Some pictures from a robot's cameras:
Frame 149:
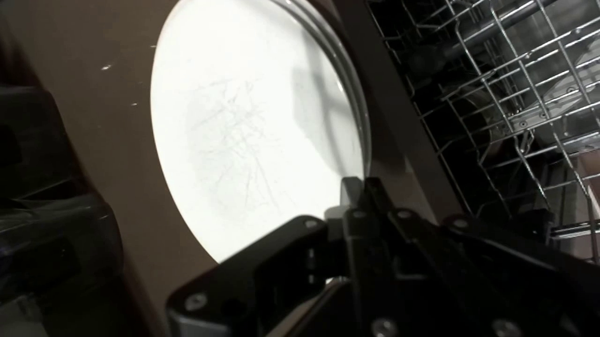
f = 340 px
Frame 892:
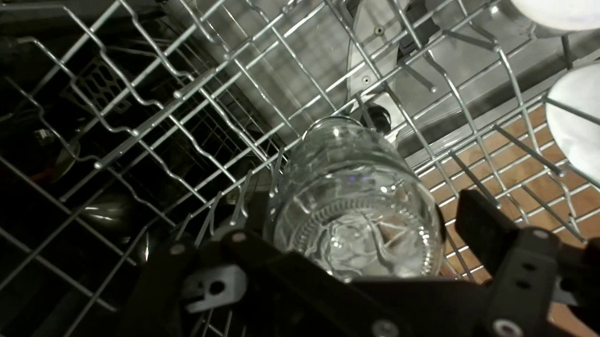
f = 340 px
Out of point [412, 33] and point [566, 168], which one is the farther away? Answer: point [566, 168]
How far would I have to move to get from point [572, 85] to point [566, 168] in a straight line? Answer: 11.4 centimetres
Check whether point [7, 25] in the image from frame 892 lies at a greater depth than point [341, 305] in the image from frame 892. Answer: yes
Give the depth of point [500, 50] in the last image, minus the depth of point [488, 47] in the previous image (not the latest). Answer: -16.1 centimetres
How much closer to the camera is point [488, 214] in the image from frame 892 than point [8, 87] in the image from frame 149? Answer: 35.4 centimetres
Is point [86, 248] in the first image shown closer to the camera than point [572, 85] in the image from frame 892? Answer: no
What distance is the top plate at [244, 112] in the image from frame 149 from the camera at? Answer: 22.2 centimetres
